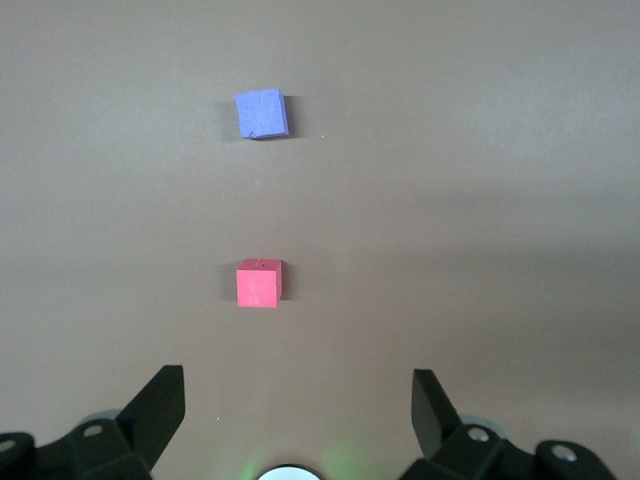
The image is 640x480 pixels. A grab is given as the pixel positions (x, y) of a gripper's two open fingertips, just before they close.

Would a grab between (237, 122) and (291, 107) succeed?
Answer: Yes

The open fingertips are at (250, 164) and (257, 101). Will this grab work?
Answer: No

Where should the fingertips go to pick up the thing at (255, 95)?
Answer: [[236, 119], [293, 112]]

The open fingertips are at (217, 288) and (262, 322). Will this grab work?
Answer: No

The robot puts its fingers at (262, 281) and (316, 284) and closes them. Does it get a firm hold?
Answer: No

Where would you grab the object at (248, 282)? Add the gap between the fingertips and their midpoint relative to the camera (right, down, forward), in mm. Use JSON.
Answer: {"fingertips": [[235, 281], [286, 282]], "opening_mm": 80, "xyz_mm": [-98, 59, 610]}

